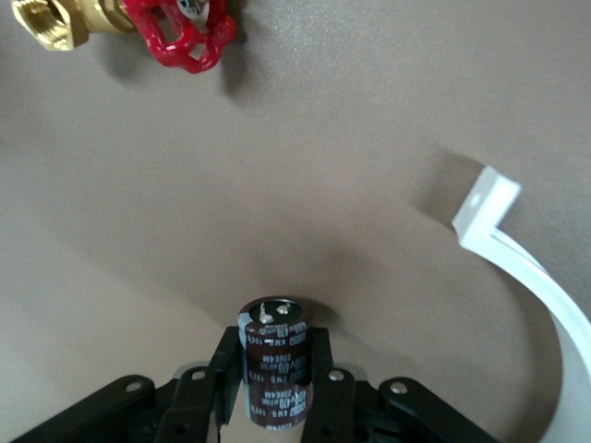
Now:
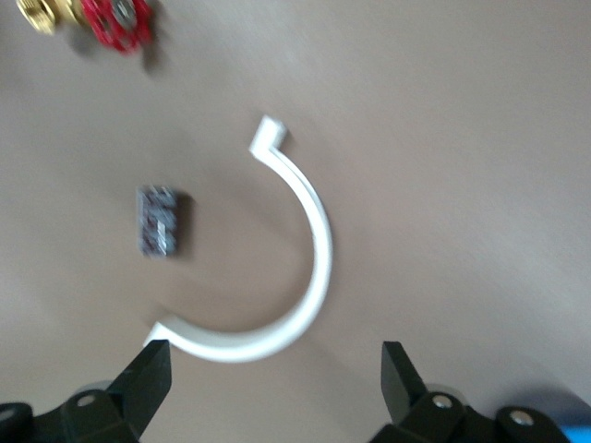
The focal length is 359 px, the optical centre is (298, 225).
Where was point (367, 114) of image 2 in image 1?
out of view
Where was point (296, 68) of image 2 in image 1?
[532, 61]
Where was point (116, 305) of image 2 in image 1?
out of view
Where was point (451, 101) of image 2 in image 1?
out of view
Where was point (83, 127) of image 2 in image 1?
[135, 194]
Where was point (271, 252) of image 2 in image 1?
[464, 387]
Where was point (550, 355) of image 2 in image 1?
out of view
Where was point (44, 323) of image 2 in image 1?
out of view
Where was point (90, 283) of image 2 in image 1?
hidden
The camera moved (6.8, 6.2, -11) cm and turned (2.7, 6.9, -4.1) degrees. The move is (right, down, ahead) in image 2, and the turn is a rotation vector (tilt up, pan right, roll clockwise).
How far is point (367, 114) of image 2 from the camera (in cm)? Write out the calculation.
Match in image 1: out of view, so can't triangulate
Estimated depth: about 23.7 cm
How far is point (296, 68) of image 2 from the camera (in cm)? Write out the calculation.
Match in image 1: (532, 61)
Lens distortion: small
Without the rotation = (532, 61) rotated by (-2.7, -6.9, 4.1) degrees = (480, 105)
Shift in x = 480 - 296 = 184 px
Pixels from centre = 480 - 298 = 182 px
Depth = (focal length * move right - pixels from centre * move ahead) / shift = (359 * 6.8 - 182 * (-11)) / 184 = (2441.2 - (-2002)) / 184 = 4443.2 / 184 = 24.1 cm
